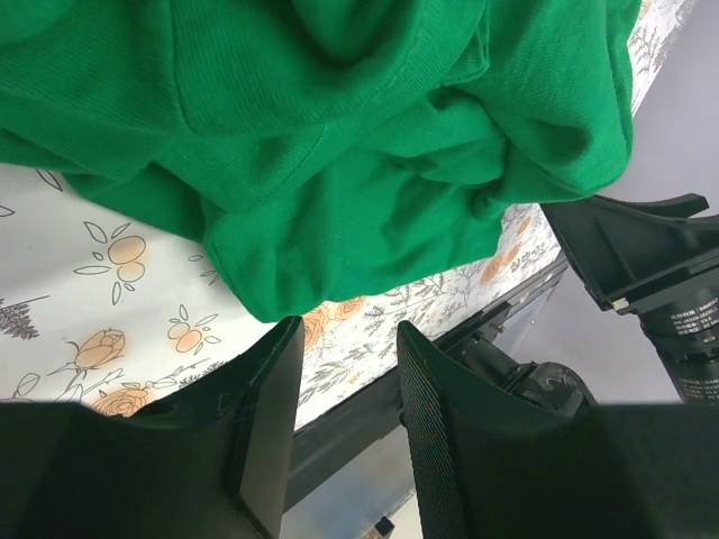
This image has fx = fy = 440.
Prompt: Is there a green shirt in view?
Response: yes

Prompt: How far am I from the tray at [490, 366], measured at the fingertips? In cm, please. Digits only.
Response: tray not found

